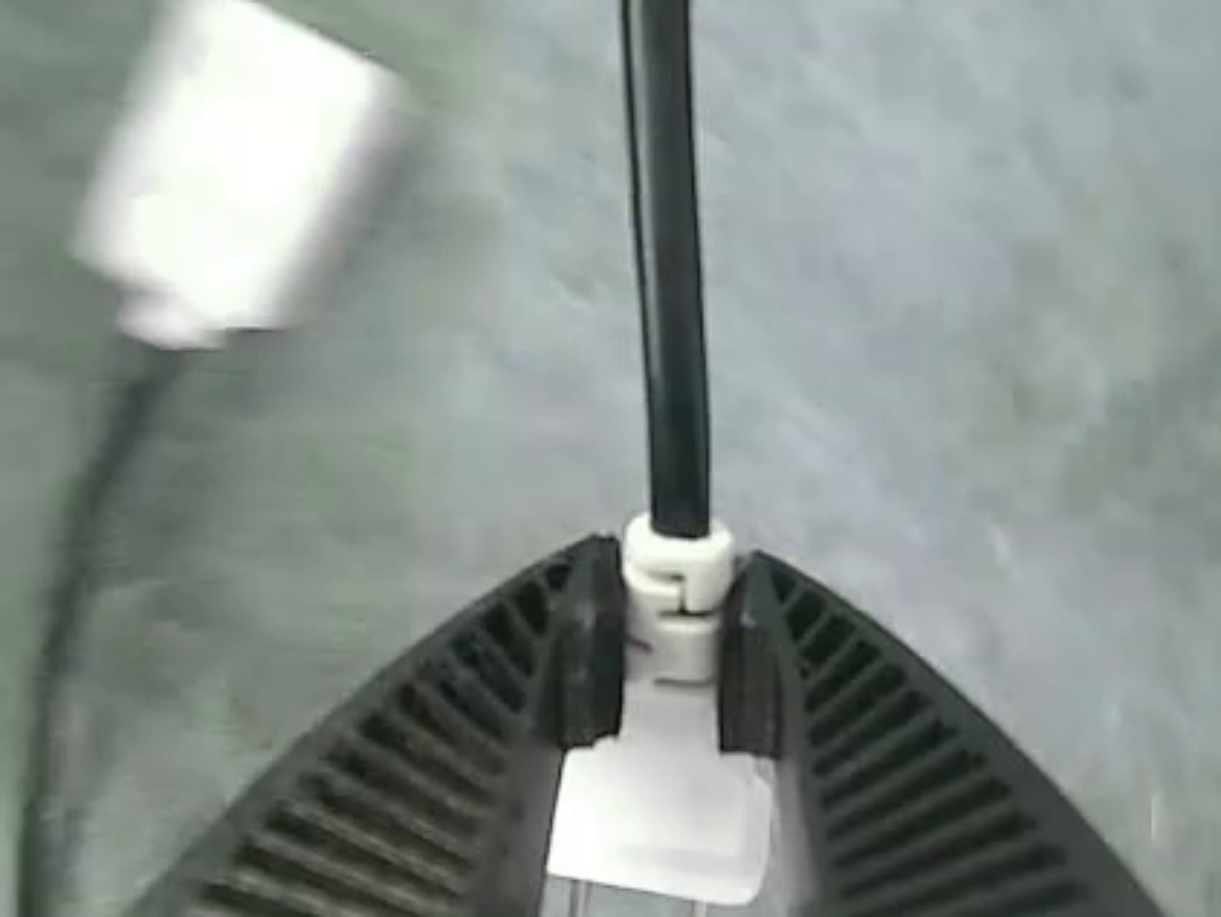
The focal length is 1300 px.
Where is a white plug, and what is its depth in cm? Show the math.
Location: (250, 134)
Endpoints: (142, 339), (300, 23)
Size in pixels = sqrt((300 - 142)^2 + (339 - 23)^2) = 353 px
Actual size: about 5.9 cm
Distance from the camera = focal length * actual size / size in pixels = 1300 * 5.9 / 353 = 21.7 cm
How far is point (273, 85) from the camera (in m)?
0.205
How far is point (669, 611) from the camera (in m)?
0.125
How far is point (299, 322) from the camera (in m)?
0.232
